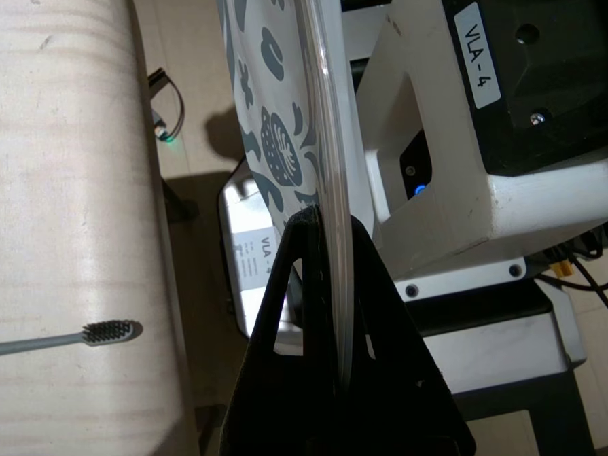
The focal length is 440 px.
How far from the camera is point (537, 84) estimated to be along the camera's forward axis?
0.163m

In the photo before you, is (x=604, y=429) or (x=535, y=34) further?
(x=604, y=429)

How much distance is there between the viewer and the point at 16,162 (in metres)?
0.240

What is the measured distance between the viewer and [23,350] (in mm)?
222

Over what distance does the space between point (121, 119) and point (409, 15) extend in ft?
0.564

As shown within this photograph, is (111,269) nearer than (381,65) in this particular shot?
Yes

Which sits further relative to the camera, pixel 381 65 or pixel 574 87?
pixel 381 65

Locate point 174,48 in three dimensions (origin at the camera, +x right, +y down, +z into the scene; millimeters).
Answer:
(-310, -429, 1052)

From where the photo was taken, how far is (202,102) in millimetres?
1038

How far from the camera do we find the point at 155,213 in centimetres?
27.4

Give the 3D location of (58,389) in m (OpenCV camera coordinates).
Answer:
(-0.128, 0.085, 0.222)

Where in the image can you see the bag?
(263,88)

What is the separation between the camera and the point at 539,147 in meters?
0.157

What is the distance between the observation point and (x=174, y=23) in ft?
3.487

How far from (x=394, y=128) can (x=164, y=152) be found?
2.613 feet

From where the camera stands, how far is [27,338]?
0.737ft

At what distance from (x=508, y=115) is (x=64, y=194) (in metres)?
0.222

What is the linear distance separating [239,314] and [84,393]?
512mm
